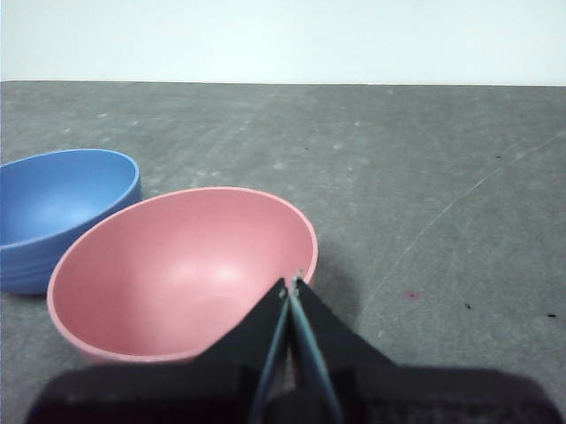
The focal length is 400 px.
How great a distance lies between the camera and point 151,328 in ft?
0.88

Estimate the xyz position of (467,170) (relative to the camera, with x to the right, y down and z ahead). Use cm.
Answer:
(19.8, -4.6, 44.7)

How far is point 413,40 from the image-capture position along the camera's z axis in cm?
69.2

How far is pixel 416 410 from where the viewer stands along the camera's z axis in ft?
0.17

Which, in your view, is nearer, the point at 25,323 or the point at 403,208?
the point at 25,323

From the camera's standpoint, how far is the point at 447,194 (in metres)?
0.41

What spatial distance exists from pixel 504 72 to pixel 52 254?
0.73m

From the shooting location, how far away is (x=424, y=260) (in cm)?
32.6

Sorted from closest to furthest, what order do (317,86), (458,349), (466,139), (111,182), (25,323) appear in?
(458,349) < (25,323) < (111,182) < (466,139) < (317,86)

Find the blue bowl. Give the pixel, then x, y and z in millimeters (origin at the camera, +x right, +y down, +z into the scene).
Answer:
[62,207], at (-212, -4, 373)

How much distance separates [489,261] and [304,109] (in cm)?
41.0

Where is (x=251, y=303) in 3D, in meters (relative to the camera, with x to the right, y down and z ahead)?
(-0.028, 0.066, 0.285)

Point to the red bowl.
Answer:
[181,273]

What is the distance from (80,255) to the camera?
0.24m

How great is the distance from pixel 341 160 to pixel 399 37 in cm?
34.2

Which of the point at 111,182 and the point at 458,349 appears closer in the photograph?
the point at 458,349

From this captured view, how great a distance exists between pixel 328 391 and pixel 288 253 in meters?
0.20

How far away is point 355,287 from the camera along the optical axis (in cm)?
30.5

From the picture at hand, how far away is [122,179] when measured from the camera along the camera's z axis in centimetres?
35.2
